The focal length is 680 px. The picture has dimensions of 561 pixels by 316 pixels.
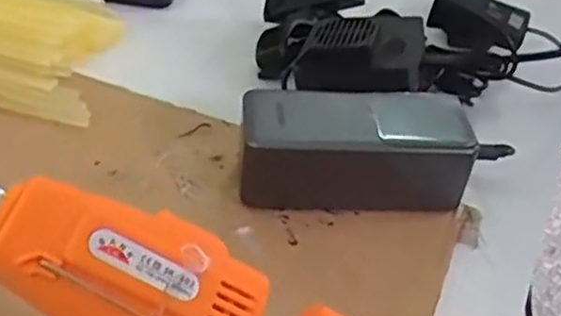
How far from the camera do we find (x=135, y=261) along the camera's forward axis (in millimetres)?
177

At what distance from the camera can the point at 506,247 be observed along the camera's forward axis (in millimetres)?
397

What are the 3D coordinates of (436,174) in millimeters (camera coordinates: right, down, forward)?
(88, 9, 384)

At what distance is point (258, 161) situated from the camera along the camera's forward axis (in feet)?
1.23

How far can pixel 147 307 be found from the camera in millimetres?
175

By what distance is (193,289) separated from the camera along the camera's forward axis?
18.2cm

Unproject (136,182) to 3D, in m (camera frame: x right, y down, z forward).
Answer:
(-0.085, 0.014, 0.402)

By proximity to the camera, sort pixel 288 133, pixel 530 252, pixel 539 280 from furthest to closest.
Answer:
pixel 539 280 → pixel 530 252 → pixel 288 133

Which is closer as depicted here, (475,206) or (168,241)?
(168,241)

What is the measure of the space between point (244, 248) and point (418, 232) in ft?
0.33

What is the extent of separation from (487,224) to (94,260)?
0.29 meters

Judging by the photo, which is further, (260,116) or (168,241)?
(260,116)

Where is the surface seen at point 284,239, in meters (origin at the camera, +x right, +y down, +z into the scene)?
(0.002, 0.045, 0.378)

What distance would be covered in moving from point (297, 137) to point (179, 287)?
196 mm

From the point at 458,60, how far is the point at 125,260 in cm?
38.0

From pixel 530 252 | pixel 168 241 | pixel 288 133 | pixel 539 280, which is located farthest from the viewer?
pixel 539 280

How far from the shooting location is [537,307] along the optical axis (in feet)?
4.36

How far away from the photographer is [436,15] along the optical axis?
53.6 centimetres

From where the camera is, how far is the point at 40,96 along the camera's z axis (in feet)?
1.50

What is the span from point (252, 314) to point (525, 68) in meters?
0.34

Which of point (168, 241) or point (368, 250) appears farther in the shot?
point (368, 250)

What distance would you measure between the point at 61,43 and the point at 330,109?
0.721 ft

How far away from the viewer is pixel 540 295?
53.45 inches
